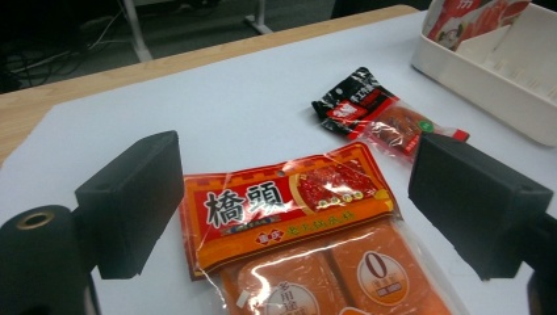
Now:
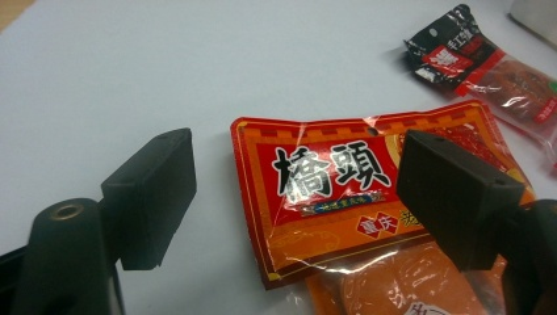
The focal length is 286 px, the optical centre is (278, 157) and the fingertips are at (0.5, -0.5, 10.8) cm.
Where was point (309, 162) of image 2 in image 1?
[230, 200]
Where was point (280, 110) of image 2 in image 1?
[217, 165]
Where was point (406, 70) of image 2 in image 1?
[317, 122]
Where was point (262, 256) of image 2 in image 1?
[192, 262]
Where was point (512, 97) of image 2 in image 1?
[392, 135]
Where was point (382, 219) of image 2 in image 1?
[274, 233]
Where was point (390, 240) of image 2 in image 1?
[275, 245]
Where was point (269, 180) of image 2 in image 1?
[201, 214]
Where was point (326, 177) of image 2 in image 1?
[241, 209]
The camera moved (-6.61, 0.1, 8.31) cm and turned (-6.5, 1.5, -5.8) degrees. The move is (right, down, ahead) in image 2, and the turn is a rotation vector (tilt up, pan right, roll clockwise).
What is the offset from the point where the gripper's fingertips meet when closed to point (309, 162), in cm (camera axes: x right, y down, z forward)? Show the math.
In image 1: (230, 200)
Lens distortion: small
Without the rotation = (230, 200) rotated by (6.5, -1.5, 5.8) degrees = (220, 162)
Disparity in x = 220 - 309 = -89 px
Pixels from centre = 220 - 278 = -58 px
Depth = (focal length · move right - pixels from centre · move ahead) / disparity = (286 · (-6.61) - (-58) · 8.31) / (-89) = (-1890.46 - (-481.98)) / (-89) = -1408.48 / (-89) = 15.8 cm
Right of the camera = (x - centre x) · depth / focal length = (309 - 278) · 15.8 / 286 = 1.7 cm
Down from the camera = (y - centre y) · depth / focal length = (162 - 157) · 15.8 / 286 = 0.3 cm
Offset = (right, down, depth) - fingertips = (1.7, 0.3, 15.8) - (0.5, -0.5, 10.8) = (1.2, 0.8, 5.0) cm
Between the fingers? no
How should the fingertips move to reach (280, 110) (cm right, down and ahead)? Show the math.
In image 1: (217, 165)
Lens distortion: small
Without the rotation = (217, 165) rotated by (6.5, -1.5, 5.8) degrees = (210, 126)
Disparity in x = 210 - 280 = -70 px
Pixels from centre = 210 - 278 = -68 px
Depth = (focal length · move right - pixels from centre · move ahead) / disparity = (286 · (-6.61) - (-68) · 8.31) / (-70) = (-1890.46 - (-565.08)) / (-70) = -1325.38 / (-70) = 18.9 cm
Right of the camera = (x - centre x) · depth / focal length = (280 - 278) · 18.9 / 286 = 0.1 cm
Down from the camera = (y - centre y) · depth / focal length = (110 - 157) · 18.9 / 286 = -3.1 cm
Offset = (right, down, depth) - fingertips = (0.1, -3.1, 18.9) - (0.5, -0.5, 10.8) = (-0.4, -2.6, 8.1) cm
Between the fingers? no
